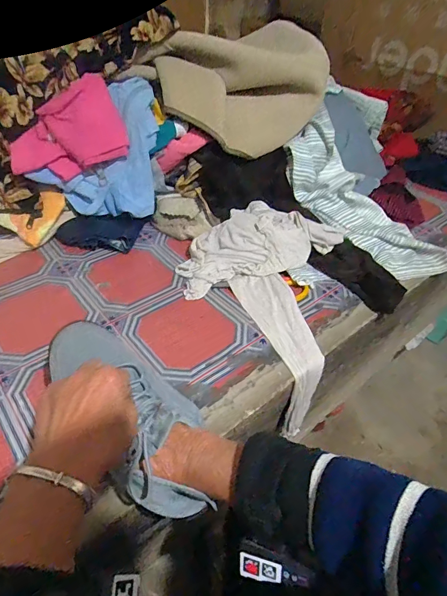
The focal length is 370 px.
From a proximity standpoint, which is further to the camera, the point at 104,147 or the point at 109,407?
the point at 104,147

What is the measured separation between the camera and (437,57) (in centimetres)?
100.4

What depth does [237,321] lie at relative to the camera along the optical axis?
58.7cm

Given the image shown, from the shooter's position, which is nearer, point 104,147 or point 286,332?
point 286,332

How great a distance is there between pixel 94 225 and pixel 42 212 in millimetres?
97

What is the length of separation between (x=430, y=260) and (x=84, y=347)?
0.656 m

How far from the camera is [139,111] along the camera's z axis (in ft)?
2.178

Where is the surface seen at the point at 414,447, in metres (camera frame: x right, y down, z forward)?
(0.558, 0.437, 1.092)

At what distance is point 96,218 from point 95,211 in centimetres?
4.1

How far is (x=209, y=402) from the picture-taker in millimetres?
481

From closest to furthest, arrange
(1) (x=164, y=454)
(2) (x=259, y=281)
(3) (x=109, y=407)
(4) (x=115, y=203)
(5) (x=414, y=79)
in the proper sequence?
(3) (x=109, y=407) < (1) (x=164, y=454) < (2) (x=259, y=281) < (4) (x=115, y=203) < (5) (x=414, y=79)

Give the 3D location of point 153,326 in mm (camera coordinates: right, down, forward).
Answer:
(-108, 44, 571)

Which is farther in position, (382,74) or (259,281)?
(382,74)

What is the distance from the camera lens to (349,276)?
26.40 inches

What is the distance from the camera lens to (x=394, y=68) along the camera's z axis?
113.6cm

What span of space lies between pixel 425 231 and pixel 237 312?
49.9cm

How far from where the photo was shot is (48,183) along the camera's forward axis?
2.211ft

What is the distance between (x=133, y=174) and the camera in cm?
69.5

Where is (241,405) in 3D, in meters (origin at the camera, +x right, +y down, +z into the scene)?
(0.024, 0.139, 0.481)

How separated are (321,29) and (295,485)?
1.545m

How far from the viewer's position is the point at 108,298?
616 mm

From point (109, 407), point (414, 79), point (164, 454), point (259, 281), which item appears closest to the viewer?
point (109, 407)

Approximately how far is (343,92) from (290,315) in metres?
0.574
